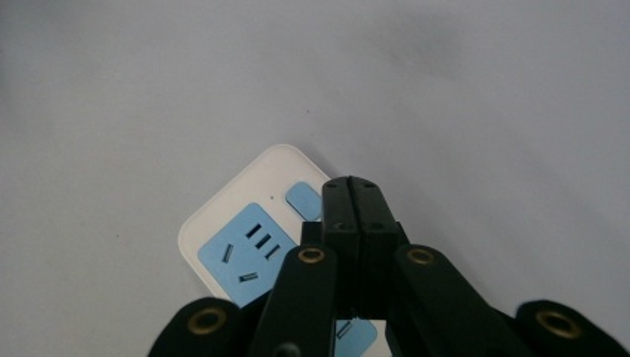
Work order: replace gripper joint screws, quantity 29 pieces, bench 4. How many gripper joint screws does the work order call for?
29 pieces

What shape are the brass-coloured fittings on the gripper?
They are round rings.

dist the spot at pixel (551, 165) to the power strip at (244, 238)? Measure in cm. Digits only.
16.0

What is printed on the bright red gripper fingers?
The gripper is black, not red.

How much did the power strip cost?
The photo can't show what the power strip cost.

